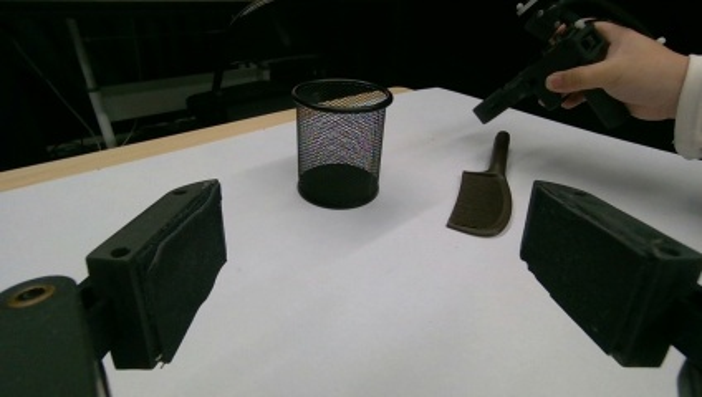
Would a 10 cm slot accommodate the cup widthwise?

Yep.

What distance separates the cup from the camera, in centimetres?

32.0 cm.

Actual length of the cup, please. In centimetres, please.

12.6 cm.

